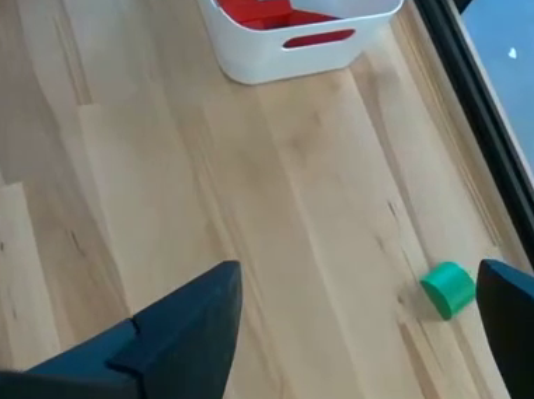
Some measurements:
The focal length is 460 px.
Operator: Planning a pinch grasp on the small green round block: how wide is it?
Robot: 34 mm
